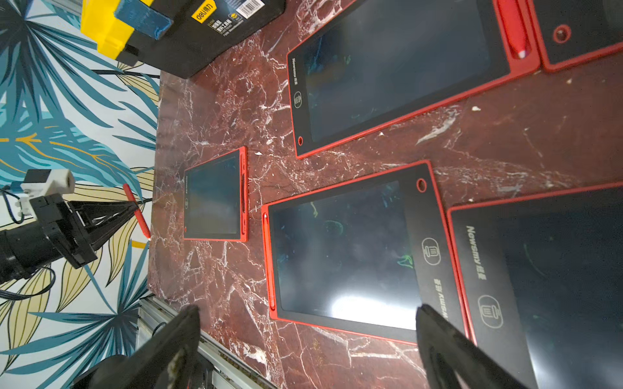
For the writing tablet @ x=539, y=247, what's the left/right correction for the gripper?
Right by 0.154m
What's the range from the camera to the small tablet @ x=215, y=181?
0.405m
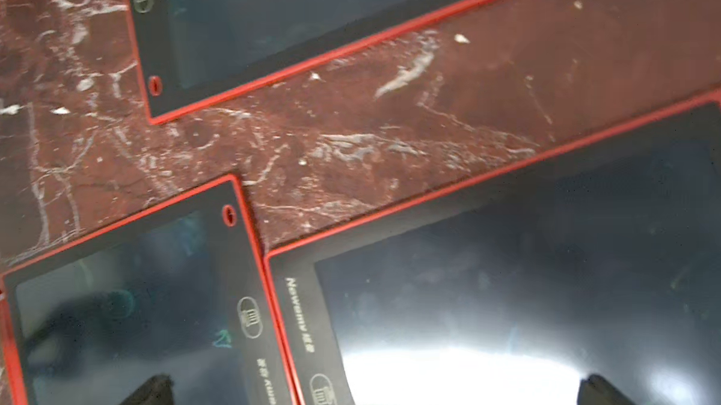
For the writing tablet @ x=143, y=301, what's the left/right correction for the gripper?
Left by 0.139m
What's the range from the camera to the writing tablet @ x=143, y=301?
0.243m
